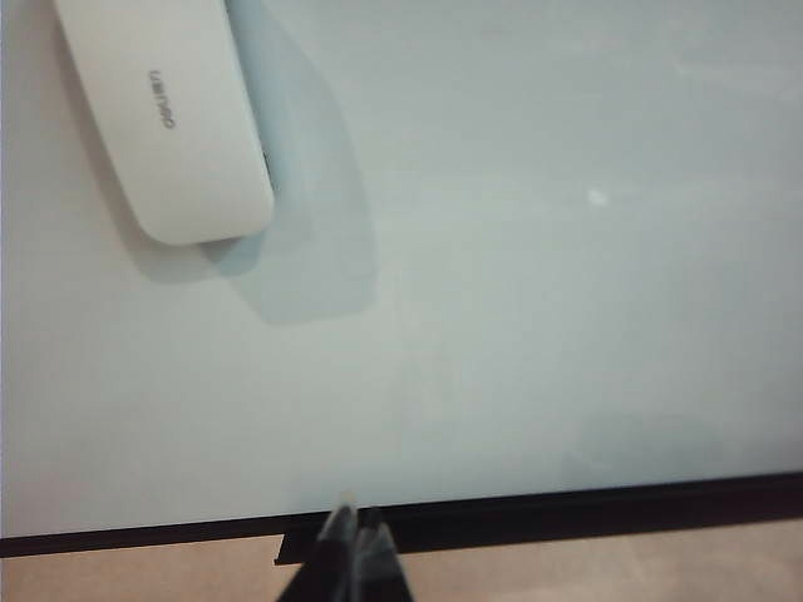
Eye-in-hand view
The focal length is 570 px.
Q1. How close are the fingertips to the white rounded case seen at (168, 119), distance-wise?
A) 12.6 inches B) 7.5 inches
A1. B

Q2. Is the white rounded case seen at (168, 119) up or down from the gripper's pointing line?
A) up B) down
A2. A

